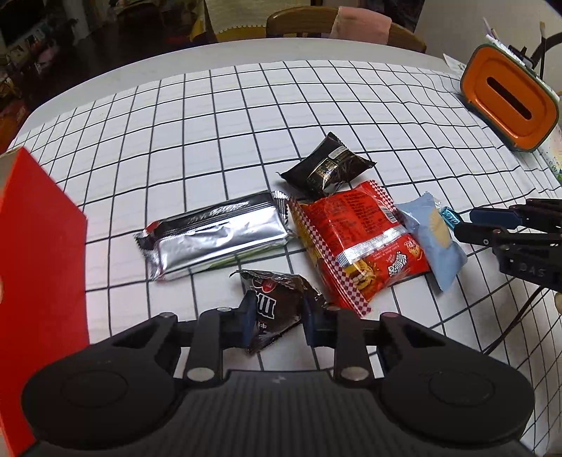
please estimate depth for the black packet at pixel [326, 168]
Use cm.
21.8 centimetres
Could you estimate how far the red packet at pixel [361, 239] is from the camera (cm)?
18.1 centimetres
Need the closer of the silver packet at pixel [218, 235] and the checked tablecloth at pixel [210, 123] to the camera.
the silver packet
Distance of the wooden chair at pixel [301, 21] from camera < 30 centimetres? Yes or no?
no
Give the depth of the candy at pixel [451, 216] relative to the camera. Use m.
0.225 metres
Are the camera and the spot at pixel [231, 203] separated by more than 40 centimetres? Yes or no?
no
